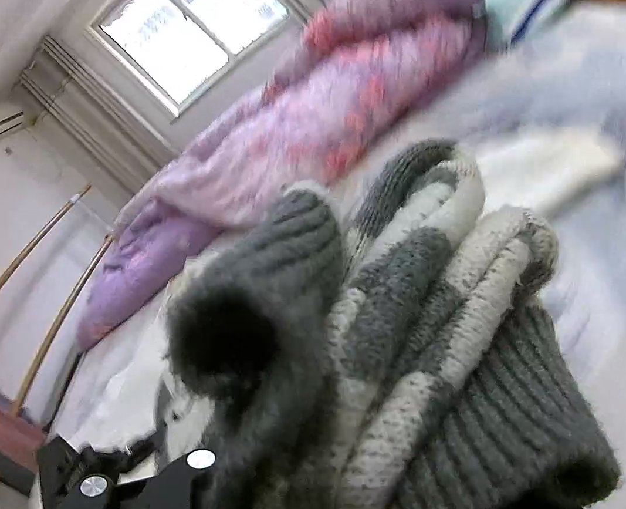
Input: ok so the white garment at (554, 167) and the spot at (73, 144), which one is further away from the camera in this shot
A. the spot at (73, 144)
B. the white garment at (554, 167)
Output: A
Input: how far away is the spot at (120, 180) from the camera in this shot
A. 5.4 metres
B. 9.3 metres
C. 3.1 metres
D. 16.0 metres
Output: C
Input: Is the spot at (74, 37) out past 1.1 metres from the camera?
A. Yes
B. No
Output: A
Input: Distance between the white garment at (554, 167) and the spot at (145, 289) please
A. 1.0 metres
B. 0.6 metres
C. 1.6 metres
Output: A
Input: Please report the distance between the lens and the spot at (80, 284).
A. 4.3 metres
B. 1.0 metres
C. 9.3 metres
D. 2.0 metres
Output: D
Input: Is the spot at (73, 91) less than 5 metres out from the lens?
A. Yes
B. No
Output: A
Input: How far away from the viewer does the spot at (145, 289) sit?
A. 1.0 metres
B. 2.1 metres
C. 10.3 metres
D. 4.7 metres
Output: A
